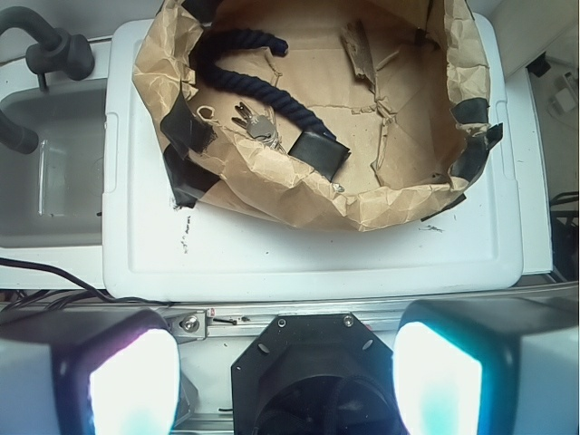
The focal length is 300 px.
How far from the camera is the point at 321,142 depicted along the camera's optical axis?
0.891 feet

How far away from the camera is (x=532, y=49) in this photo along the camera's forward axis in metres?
0.239

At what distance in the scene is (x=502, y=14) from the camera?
0.879ft

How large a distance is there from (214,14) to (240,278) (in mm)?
222

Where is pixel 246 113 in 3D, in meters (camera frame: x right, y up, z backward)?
(-0.028, 0.106, -0.290)

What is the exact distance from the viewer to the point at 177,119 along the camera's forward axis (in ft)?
0.613

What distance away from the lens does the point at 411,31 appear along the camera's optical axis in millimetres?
281

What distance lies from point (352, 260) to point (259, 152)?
148 millimetres

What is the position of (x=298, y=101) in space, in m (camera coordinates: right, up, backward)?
(0.023, 0.120, -0.296)

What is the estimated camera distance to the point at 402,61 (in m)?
0.285

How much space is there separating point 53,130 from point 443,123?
401mm

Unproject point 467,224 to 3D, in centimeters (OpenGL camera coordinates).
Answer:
(18.6, -0.2, -28.1)

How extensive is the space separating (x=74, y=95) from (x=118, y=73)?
0.194 feet

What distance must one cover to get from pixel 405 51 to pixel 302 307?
26.9cm

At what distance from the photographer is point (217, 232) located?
28.3 cm

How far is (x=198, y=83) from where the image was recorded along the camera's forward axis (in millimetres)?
297

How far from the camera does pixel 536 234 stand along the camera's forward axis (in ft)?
0.918

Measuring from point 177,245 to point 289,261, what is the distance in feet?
0.353
